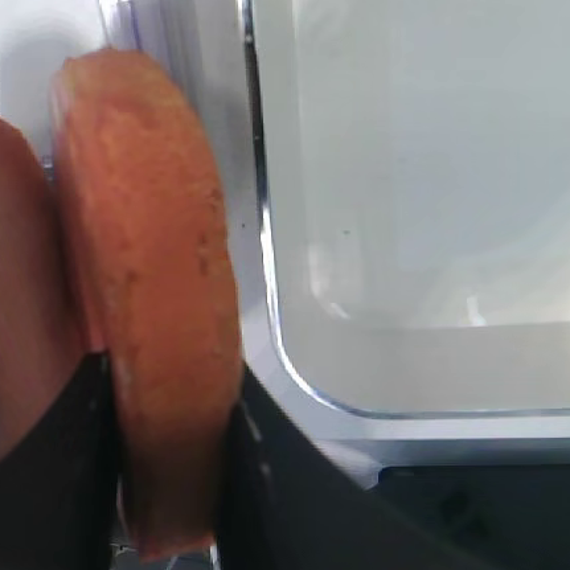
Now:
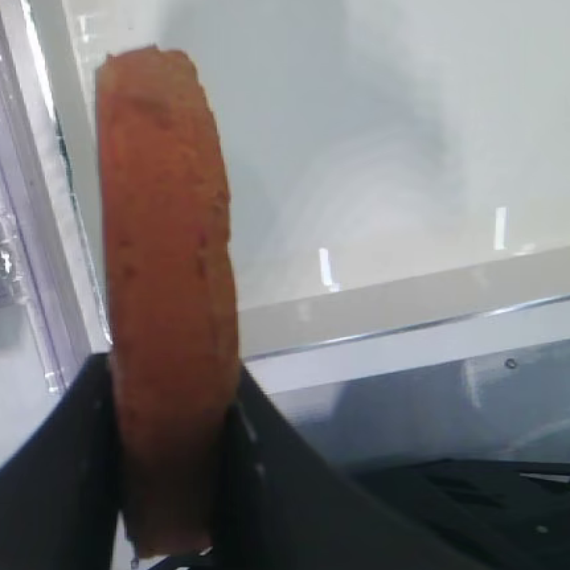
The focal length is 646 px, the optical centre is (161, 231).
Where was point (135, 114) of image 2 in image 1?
moved
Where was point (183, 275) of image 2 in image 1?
moved
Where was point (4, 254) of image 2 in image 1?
hidden
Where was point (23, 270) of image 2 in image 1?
hidden
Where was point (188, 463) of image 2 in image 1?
moved
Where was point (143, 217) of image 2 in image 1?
moved
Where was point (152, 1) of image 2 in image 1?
out of view
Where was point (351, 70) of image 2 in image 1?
out of view
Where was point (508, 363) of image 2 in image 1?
out of view
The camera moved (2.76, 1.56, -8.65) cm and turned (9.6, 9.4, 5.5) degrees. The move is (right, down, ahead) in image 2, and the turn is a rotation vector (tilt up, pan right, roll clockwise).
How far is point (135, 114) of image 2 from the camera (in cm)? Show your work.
Same point in image 1: it moved, so can't triangulate
Depth ≈ 8.8 cm
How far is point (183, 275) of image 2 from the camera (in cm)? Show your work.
Same point in image 1: it moved, so can't triangulate
Depth ≈ 8.5 cm
